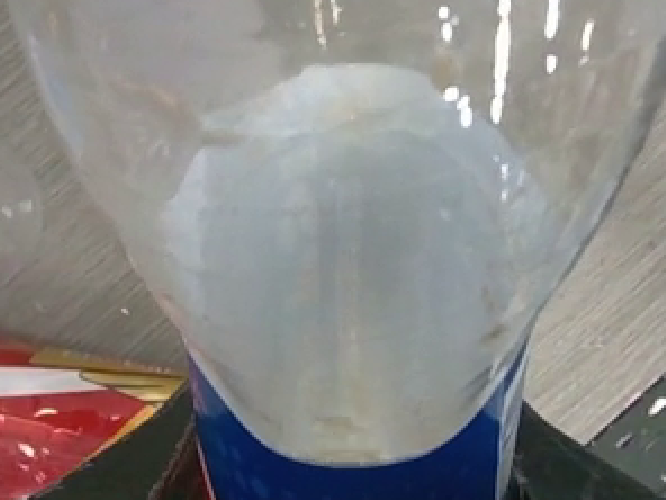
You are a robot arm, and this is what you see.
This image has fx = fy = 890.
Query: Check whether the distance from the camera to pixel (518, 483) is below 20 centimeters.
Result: yes
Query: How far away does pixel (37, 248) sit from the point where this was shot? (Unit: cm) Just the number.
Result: 34.6
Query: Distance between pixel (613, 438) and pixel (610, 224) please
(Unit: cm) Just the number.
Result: 9.5
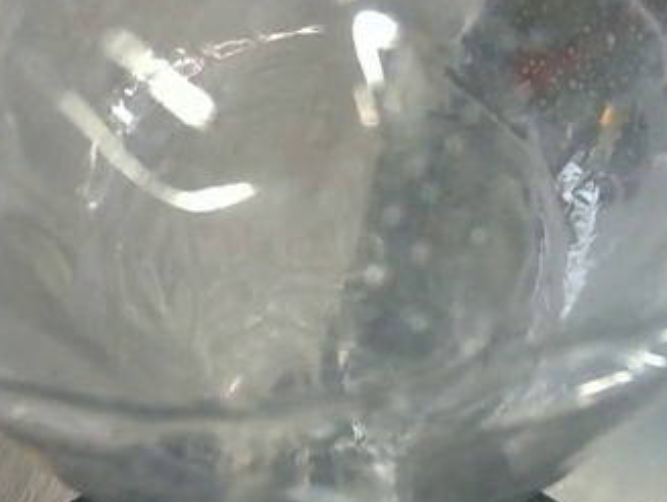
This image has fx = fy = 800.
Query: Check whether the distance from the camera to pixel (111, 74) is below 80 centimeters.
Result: yes
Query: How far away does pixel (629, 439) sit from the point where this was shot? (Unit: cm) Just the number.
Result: 42.6
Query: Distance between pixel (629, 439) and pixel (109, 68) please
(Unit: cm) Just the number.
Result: 32.8
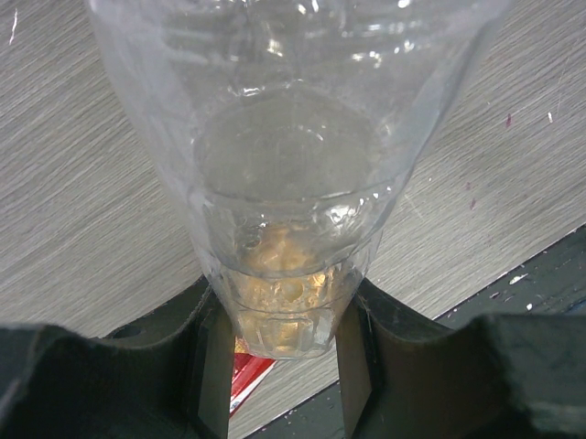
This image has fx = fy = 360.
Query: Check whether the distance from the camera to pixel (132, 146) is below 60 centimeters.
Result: yes
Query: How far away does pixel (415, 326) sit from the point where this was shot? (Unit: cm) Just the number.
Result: 7.8
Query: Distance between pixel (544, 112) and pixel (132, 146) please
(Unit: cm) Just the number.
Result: 33.0
